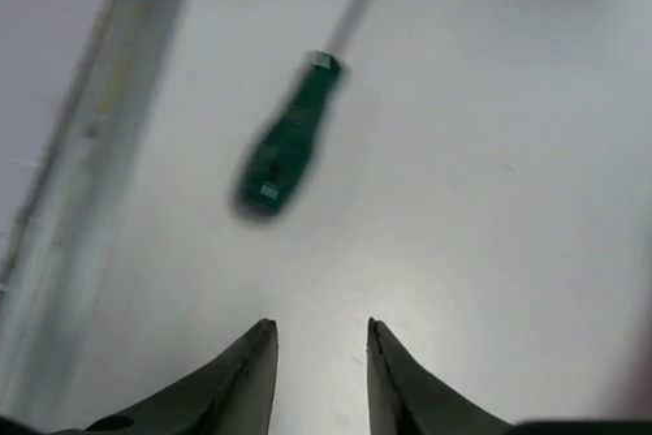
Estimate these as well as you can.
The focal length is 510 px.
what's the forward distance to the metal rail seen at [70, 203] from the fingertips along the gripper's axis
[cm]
10.3 centimeters

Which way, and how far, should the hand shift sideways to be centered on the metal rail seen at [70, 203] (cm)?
12.9 centimeters left

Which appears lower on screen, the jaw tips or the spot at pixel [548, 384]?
the spot at pixel [548, 384]

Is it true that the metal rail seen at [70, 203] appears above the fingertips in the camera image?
yes

